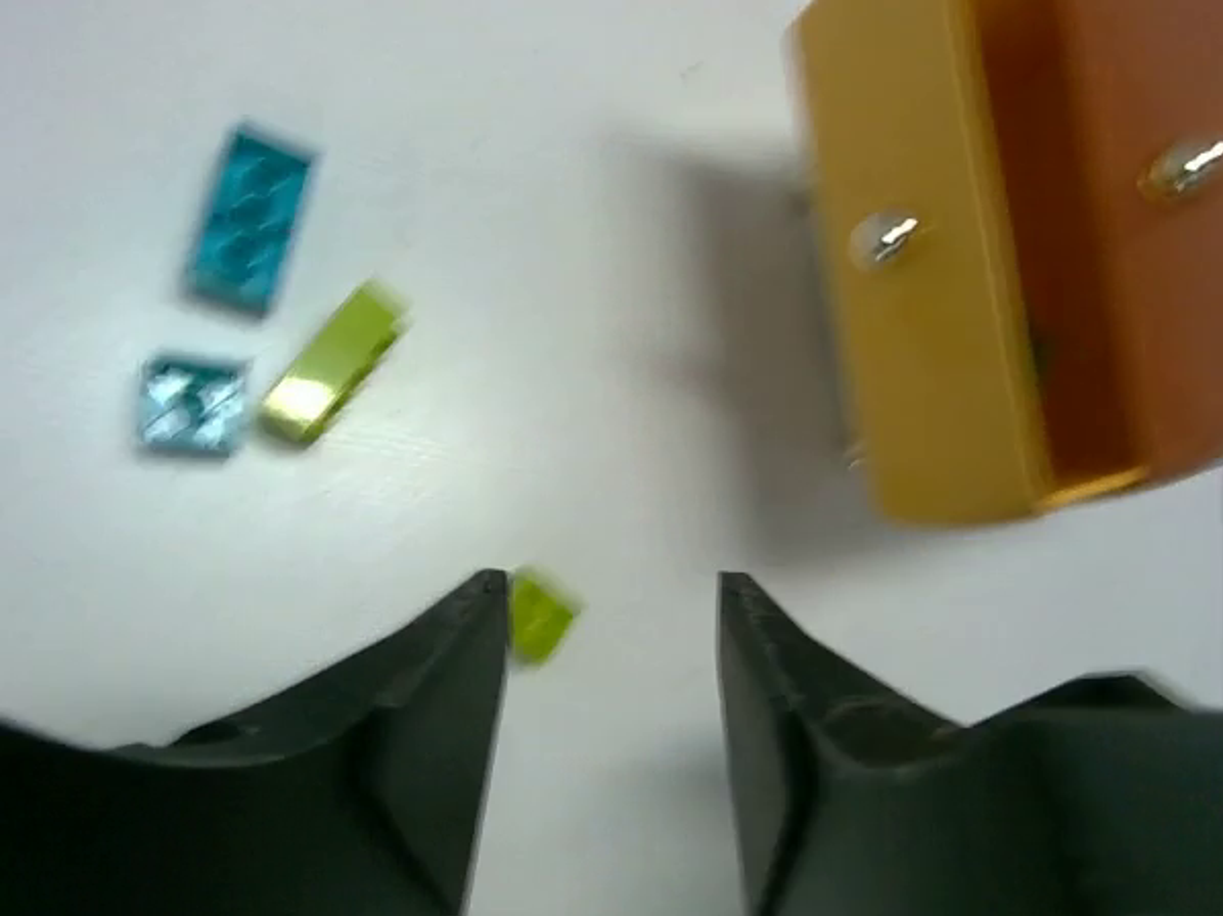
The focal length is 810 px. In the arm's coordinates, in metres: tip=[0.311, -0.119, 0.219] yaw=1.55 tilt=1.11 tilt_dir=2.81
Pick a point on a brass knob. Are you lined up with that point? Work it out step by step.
Brass knob: pixel (1189, 164)
Spot straight below the gripper: (362, 599)
Error right in the image ≈ 0.228 m
Error up in the image ≈ 0.152 m
Image right, in the arm's axes = (cos(yaw), sin(yaw)) = (cos(1.55), sin(1.55)) = (0.021, 1.000)
Image up, in the arm's axes = (-sin(yaw), cos(yaw)) = (-1.000, 0.021)
Move = error right · image right + error up · image up = 0.228 · (0.021, 1.000) + 0.152 · (-1.000, 0.021) = (-0.147, 0.231) m
Goal = tip + move = (0.311, -0.119) + (-0.147, 0.231) = (0.164, 0.112) m
Distance to move = √((-0.147)² + 0.231²) = 0.274 m
Lined up (within 0.02 m)? 0.274 ≥ 0.02, so no
